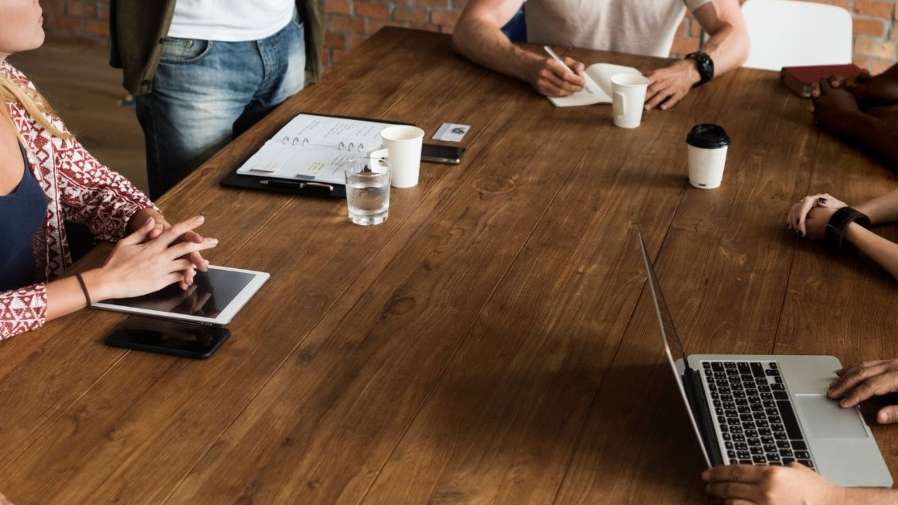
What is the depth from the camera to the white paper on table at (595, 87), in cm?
276.2
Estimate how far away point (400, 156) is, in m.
2.19
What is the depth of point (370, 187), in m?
2.04
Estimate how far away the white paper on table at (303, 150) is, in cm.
232.4
